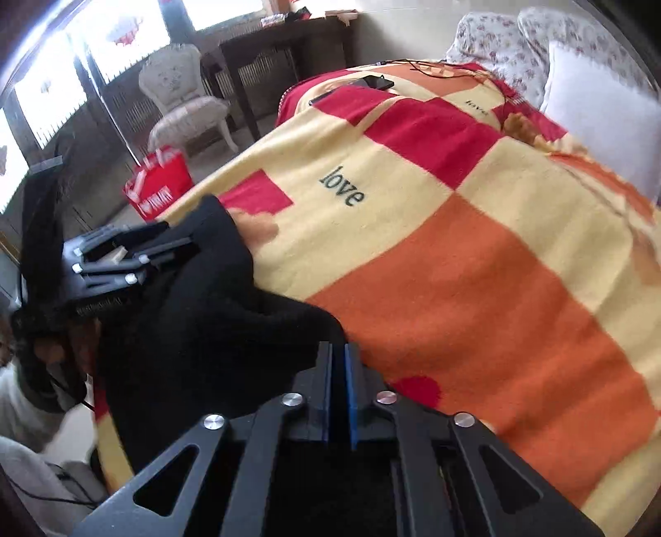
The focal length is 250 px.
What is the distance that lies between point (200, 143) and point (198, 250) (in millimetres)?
2131

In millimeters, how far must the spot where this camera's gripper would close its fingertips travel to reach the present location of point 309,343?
18

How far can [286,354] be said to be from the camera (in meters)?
0.133

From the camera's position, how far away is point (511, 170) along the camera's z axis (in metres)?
0.138

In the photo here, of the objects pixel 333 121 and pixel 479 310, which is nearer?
pixel 479 310

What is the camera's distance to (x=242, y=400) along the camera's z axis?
4.72 inches

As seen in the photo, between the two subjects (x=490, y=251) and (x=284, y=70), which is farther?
(x=284, y=70)

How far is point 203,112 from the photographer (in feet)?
3.618

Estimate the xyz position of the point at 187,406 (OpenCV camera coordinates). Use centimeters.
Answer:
(-9.4, 7.8, 12.8)

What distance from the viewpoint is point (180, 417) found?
0.126 m

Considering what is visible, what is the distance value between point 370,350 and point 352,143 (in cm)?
19.5

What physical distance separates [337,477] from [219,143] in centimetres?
219.9

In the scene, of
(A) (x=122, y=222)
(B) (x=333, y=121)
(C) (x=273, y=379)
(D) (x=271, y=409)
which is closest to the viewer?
(D) (x=271, y=409)

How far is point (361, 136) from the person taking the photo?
0.221m

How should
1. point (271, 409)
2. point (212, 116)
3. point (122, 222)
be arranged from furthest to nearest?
point (122, 222) → point (212, 116) → point (271, 409)

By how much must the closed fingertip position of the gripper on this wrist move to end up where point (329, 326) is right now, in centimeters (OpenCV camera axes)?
(-0.4, -1.3, 1.2)

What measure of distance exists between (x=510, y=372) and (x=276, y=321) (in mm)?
134

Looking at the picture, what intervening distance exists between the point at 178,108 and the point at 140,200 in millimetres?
704

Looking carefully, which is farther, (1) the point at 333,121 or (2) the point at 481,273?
(1) the point at 333,121

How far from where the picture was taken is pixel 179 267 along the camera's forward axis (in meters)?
0.160

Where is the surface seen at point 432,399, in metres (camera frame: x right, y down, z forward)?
(0.050, 0.059, 0.113)

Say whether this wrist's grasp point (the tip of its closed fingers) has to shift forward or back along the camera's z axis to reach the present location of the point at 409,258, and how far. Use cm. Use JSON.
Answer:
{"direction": "forward", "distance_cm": 3.0}

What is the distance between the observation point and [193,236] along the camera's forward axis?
0.594ft

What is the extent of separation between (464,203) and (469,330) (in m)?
0.089

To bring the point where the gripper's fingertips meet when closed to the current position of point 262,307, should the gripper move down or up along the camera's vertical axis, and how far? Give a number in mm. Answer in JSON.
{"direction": "up", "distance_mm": 22}

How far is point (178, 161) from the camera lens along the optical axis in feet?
3.410

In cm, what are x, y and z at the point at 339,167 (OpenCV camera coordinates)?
(0.4, -10.7, 21.7)
